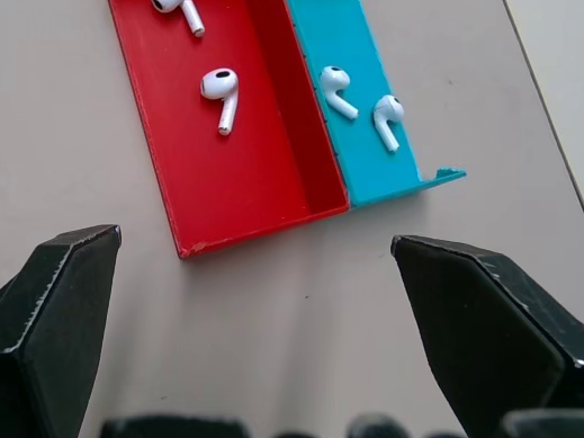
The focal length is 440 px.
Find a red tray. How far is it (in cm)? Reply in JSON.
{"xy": [259, 180], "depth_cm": 21.5}
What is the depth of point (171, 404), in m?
0.179
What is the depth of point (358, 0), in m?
0.261
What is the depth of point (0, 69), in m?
0.186
